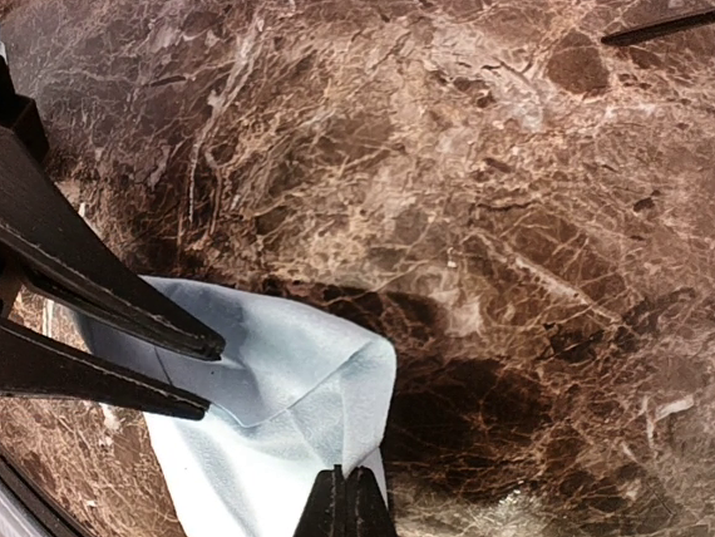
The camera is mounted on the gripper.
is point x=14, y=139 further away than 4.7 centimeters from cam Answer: Yes
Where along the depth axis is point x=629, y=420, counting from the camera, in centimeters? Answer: Roughly 9.0 centimeters from the viewpoint.
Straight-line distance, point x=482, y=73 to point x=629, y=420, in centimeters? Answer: I get 9.4 centimeters.
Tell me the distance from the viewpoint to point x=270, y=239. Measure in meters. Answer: The camera is 0.119 meters from point x=270, y=239.
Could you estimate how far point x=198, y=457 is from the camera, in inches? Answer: 5.2 inches.
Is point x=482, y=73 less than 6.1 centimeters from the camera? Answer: No
